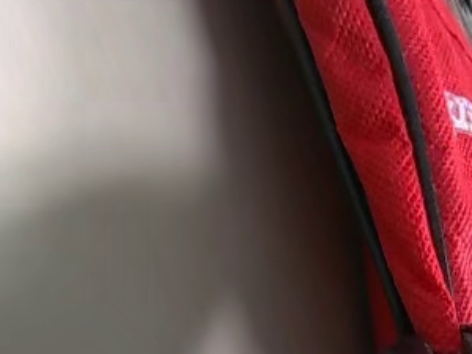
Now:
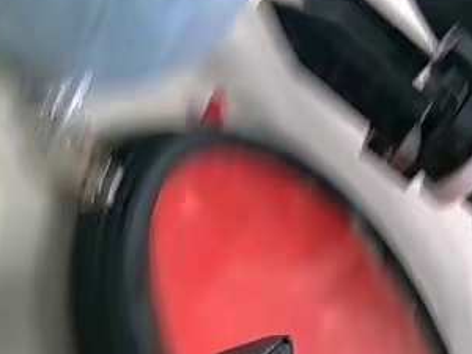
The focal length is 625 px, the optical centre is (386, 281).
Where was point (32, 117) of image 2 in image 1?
out of view
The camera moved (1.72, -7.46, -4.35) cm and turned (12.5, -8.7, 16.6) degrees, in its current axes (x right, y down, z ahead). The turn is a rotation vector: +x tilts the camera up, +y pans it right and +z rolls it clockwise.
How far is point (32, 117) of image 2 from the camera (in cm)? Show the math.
Match in image 1: out of view, so can't triangulate
Estimated depth ≈ 18.5 cm
